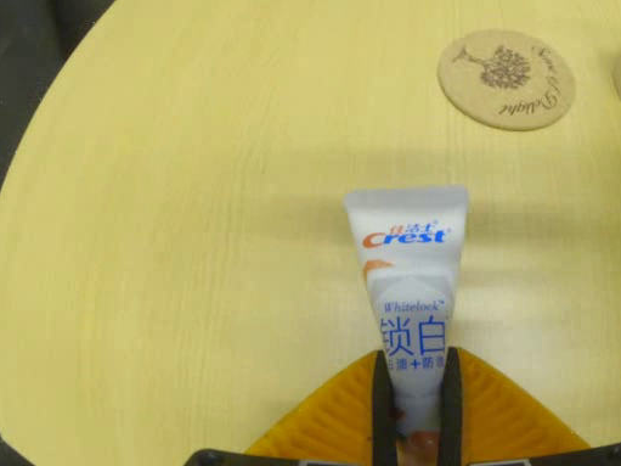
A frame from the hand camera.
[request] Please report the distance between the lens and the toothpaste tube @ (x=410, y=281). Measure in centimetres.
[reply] approx. 12.0 cm
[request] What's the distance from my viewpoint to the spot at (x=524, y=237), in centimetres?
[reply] approx. 16.8 cm
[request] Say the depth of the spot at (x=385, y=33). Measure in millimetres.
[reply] approx. 232 mm
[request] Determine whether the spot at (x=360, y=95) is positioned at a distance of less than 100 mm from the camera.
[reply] no
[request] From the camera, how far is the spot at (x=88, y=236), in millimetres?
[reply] approx. 231 mm
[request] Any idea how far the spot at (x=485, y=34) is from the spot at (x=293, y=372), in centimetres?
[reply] approx. 26.3 cm
